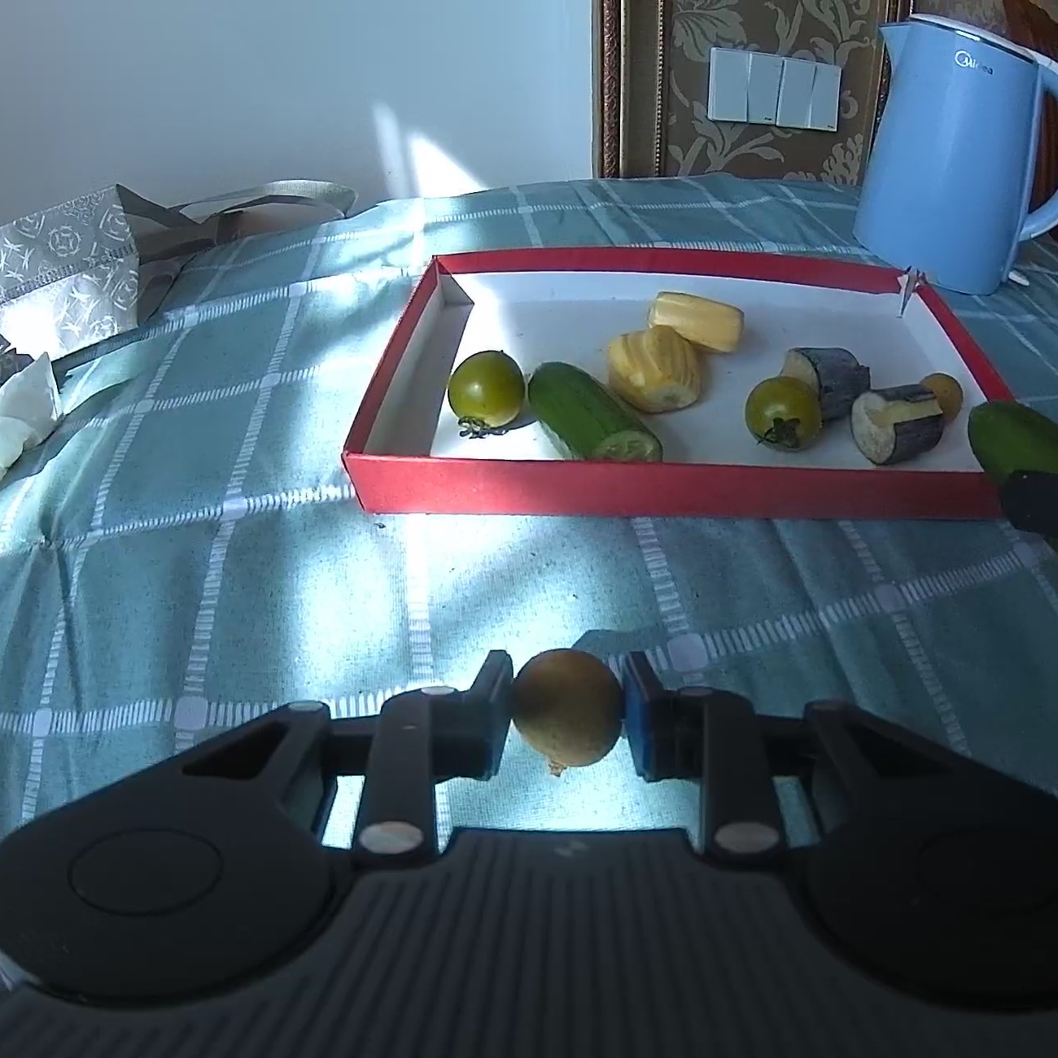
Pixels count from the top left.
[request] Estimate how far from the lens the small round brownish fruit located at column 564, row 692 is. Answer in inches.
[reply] 5.4
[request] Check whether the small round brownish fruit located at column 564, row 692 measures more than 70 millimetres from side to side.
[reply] No
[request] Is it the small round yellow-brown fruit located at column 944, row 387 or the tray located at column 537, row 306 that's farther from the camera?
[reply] tray
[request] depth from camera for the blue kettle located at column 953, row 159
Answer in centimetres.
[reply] 34.7
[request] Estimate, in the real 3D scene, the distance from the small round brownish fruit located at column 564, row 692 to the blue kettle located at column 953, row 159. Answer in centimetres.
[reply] 49.2
